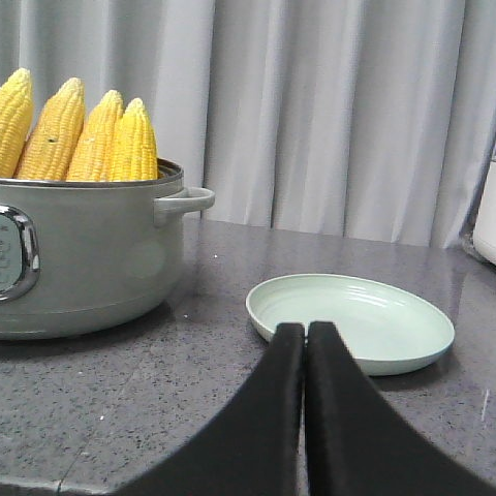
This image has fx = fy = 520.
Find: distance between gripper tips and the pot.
317 mm
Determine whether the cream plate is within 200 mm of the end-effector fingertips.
no
